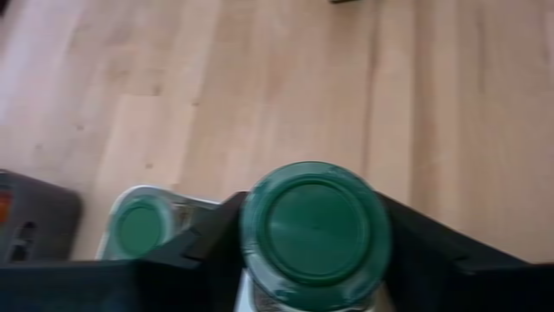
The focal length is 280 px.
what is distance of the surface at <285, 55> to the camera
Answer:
About 326 millimeters from the camera.
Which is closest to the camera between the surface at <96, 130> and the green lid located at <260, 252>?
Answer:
That's the green lid located at <260, 252>.
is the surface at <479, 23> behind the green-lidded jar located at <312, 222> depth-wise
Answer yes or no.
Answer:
yes
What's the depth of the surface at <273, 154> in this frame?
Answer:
Somewhere near 295 millimeters.
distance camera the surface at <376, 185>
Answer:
Somewhere near 279 millimeters.
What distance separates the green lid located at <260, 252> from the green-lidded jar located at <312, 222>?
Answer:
About 17 millimeters.
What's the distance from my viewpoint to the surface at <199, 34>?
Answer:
Roughly 343 millimeters.
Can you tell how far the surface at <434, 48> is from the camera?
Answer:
Close to 313 millimeters.
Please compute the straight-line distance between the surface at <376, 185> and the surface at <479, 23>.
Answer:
It's about 227 millimeters.
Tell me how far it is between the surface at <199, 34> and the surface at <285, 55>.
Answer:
I'd say 111 millimeters.
